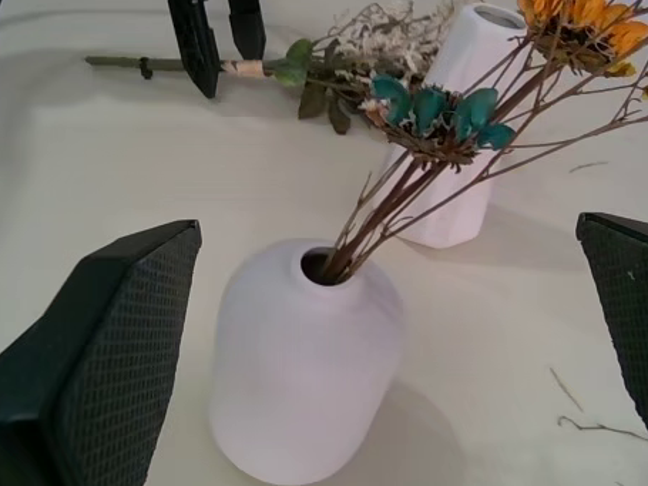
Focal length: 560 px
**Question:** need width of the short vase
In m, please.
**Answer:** 0.071

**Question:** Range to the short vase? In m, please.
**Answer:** 0.197

